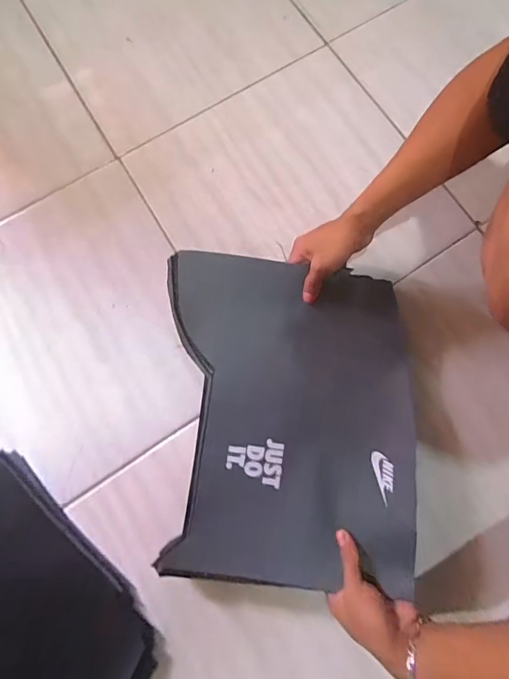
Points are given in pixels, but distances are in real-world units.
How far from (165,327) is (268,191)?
0.820 ft

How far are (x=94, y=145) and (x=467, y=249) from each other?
1.975 ft

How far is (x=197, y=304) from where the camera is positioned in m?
0.55

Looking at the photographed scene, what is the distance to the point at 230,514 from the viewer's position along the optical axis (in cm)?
52.5

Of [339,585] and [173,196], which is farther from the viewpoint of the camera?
[173,196]

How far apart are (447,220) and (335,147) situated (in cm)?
20.7

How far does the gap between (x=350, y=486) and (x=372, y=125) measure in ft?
1.71

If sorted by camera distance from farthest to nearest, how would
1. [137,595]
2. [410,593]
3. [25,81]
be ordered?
1. [25,81]
2. [137,595]
3. [410,593]

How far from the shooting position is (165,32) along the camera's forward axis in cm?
61.0

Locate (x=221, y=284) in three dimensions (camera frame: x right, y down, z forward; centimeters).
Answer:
(-4.2, -8.3, 55.4)

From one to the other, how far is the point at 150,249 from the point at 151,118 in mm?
213

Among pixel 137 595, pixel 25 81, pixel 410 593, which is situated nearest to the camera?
pixel 410 593

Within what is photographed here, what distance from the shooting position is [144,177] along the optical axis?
581mm

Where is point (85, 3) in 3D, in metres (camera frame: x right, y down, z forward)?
(-0.289, -0.573, 0.609)

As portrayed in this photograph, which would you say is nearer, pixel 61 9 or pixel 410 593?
pixel 410 593

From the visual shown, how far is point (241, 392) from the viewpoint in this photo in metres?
0.55

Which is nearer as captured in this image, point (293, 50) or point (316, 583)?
point (316, 583)

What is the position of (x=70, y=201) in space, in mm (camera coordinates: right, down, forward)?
(-277, -217, 610)

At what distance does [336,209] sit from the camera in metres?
0.57

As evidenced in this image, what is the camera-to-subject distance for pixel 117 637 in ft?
1.86

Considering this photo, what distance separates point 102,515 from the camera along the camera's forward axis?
0.57 meters

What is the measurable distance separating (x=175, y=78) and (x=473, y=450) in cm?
70.1

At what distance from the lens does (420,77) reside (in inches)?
23.00
